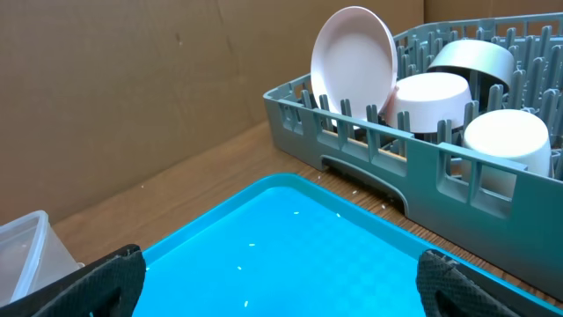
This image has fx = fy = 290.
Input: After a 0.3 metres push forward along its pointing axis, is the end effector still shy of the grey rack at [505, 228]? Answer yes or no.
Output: No
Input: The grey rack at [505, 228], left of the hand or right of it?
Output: Right
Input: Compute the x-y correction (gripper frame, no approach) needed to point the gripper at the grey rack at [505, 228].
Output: Right 0.186 metres and down 0.083 metres
